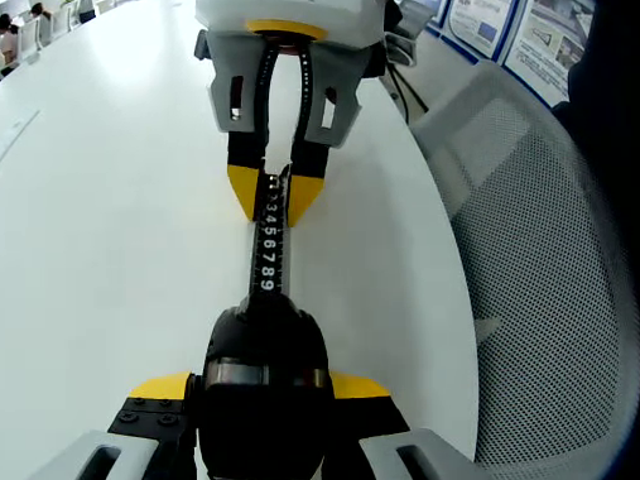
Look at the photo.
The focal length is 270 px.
Query: i need the depth for the spot at pixel (176, 389)
A: 0.08 meters B: 0.12 meters
Result: A
Query: i need the depth for the spot at pixel (260, 234)
A: 0.68 meters B: 0.35 meters C: 0.18 meters D: 1.31 meters
Result: C
Query: i need the depth for the spot at pixel (491, 272)
A: 0.07 meters B: 0.13 meters C: 0.23 meters D: 0.04 meters
Result: C
Query: i need the depth for the spot at pixel (136, 440)
A: 0.02 meters B: 0.04 meters C: 0.08 meters D: 0.01 meters
Result: B
Query: i need the depth for the spot at pixel (268, 167)
A: 0.23 meters B: 0.13 meters
Result: A
Query: i need the depth for the spot at pixel (349, 257)
A: 0.20 meters B: 0.41 meters C: 0.29 meters
Result: A
